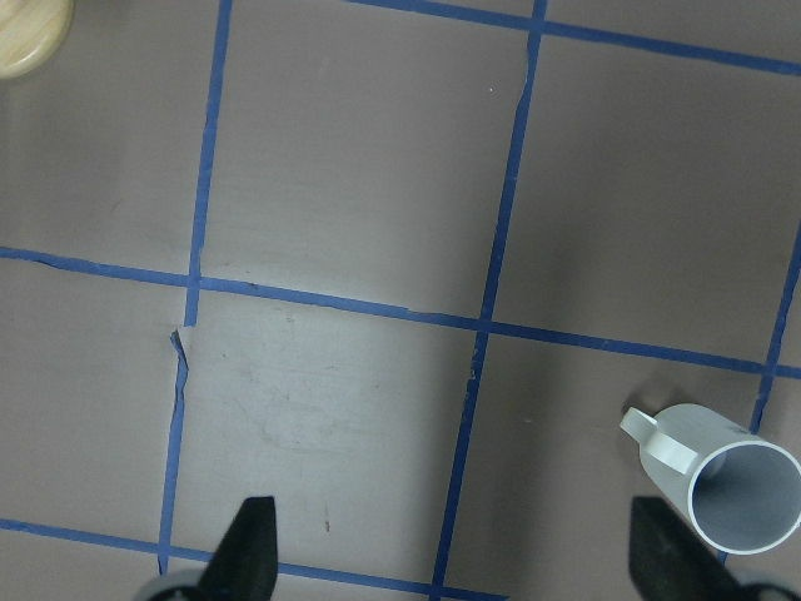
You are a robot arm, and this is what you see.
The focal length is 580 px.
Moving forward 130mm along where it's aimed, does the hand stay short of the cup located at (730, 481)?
yes
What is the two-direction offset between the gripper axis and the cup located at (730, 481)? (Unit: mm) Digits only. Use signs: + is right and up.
[248, -121]
